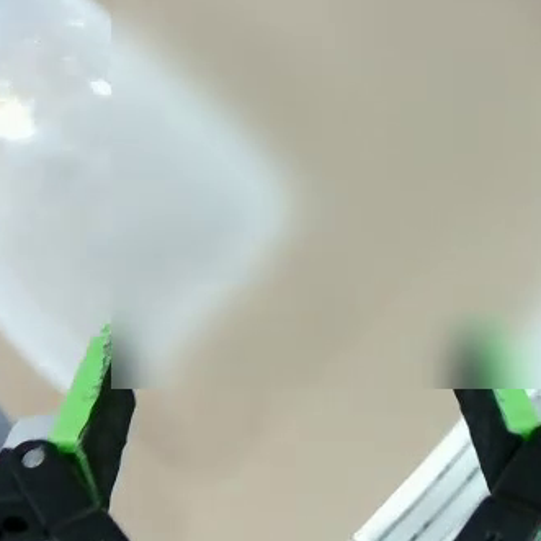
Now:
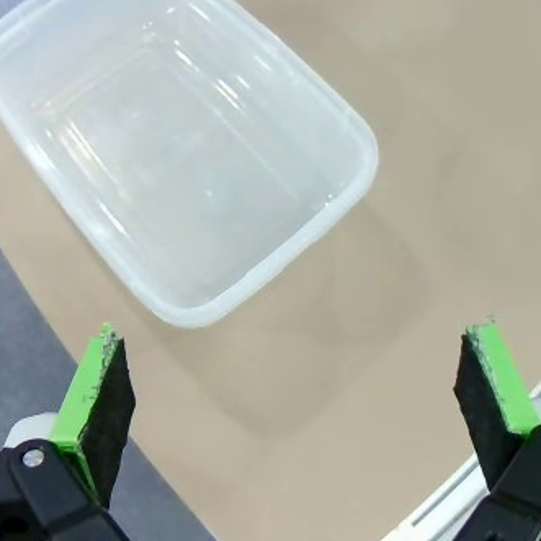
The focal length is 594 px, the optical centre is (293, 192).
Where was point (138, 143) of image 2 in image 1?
[33, 176]
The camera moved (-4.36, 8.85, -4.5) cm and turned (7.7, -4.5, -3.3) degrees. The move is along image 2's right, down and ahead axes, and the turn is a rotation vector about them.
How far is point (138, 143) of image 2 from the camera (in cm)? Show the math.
Same point in image 1: (33, 176)
Lens distortion: too large to triangulate
Depth: about 55.3 cm
